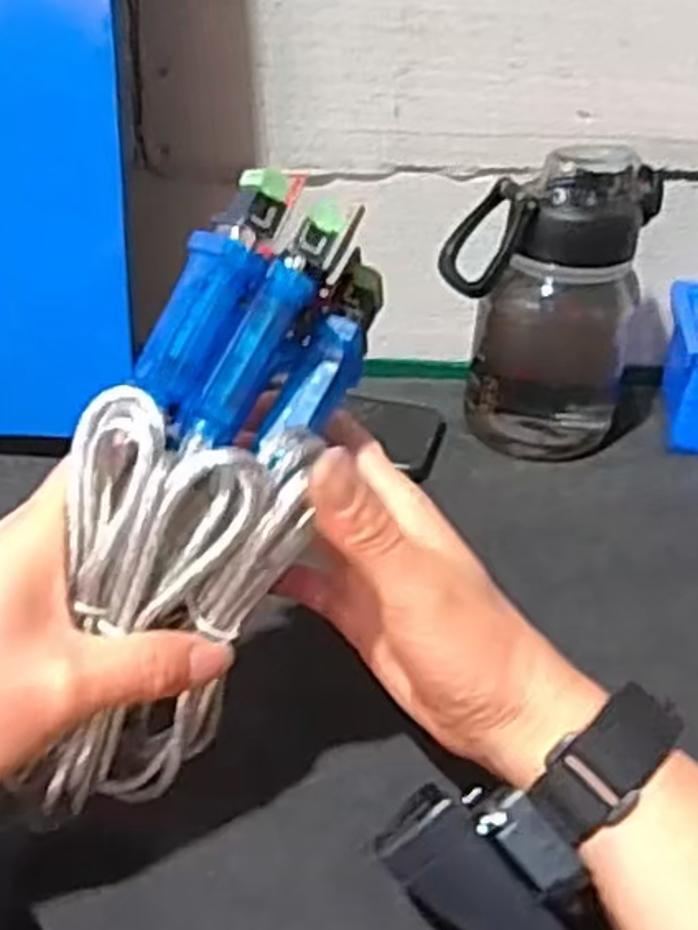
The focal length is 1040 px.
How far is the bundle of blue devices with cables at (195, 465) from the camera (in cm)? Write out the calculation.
Opposite edges: (264, 166), (54, 824)
True span ≈ 22.7 cm
Span in the image = √((264 − 54)² + (824 − 166)²) = 691 px
Distance = focal length × true span ÷ span in the image = 1040 × 22.7 ÷ 691 = 34.2 cm
